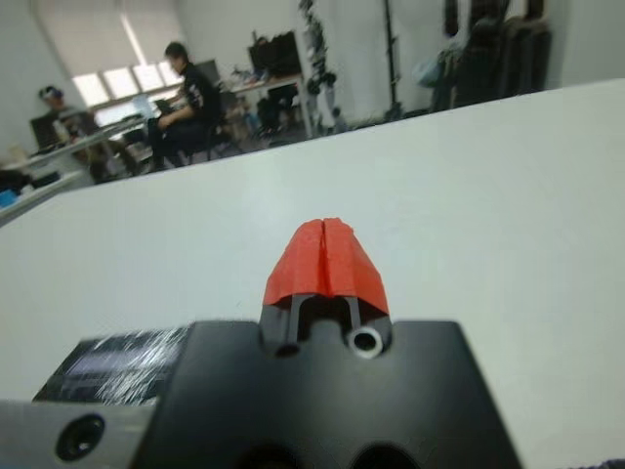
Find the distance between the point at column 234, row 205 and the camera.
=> Approximately 41.7 centimeters.
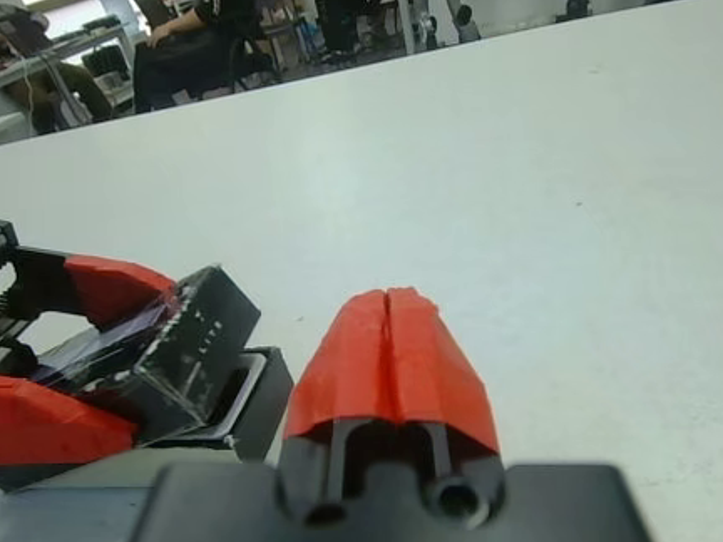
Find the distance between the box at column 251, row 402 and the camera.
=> Approximately 14.8 centimeters.
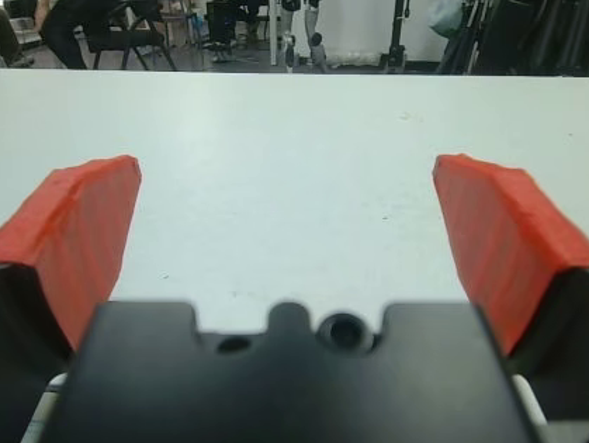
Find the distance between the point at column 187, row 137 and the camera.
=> Approximately 42.6 centimeters.
